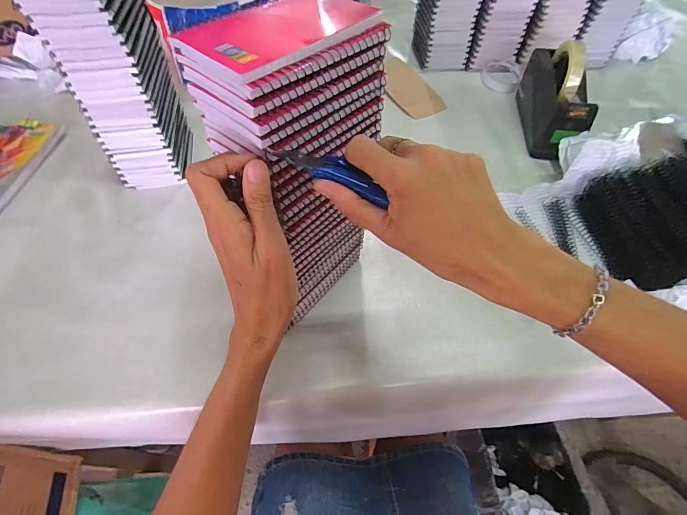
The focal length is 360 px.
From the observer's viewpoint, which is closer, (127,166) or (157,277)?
(157,277)

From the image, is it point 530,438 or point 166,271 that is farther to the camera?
point 530,438

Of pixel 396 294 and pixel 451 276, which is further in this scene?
pixel 396 294

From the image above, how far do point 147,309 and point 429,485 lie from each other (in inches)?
17.06

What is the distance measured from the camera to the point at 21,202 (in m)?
0.528

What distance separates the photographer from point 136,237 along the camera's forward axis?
0.500 metres

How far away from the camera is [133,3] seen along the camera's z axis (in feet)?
1.469

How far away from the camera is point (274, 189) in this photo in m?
0.276

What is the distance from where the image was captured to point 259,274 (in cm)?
24.6

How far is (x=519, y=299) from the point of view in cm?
22.3

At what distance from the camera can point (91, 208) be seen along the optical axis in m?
0.526

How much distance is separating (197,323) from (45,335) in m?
0.179

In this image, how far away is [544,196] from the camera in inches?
20.80

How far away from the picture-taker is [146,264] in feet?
1.567

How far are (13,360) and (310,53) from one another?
459 mm

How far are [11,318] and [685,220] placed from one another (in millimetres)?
829

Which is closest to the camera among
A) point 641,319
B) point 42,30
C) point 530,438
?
point 641,319

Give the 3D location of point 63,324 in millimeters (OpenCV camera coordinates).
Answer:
(-336, 81, 427)

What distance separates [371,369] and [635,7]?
79.8 cm

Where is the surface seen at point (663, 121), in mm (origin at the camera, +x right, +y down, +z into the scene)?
(486, -206, 556)

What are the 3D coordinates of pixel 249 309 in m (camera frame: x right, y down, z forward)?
(-0.067, 0.037, 0.257)

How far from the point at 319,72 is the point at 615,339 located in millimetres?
247

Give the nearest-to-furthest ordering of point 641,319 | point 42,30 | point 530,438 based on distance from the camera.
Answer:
1. point 641,319
2. point 42,30
3. point 530,438
